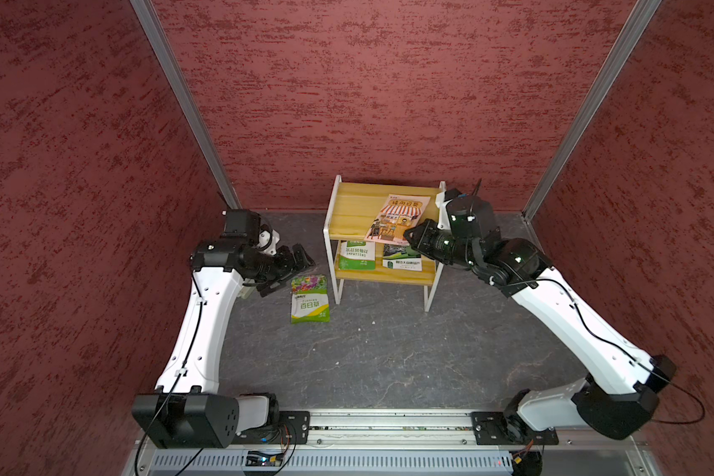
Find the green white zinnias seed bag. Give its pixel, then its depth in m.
(310, 299), 0.973 m
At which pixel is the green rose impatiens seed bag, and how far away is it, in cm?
(354, 255), 89.2 cm
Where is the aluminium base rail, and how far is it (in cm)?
(381, 451), 74.9 cm
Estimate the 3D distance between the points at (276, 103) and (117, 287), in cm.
63.8
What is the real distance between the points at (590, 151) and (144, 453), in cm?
146.0
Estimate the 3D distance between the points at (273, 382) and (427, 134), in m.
0.877
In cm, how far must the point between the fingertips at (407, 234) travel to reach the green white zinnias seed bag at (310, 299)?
44.6
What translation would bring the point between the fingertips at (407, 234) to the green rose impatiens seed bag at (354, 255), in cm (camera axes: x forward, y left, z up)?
20.6, 13.1, -5.7
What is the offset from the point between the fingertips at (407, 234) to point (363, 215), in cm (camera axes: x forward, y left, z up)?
7.9, 10.0, 4.8
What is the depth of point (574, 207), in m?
1.011
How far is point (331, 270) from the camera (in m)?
0.823
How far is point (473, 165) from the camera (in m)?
1.100
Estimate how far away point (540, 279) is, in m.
0.441
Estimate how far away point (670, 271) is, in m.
0.684
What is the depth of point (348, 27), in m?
0.764
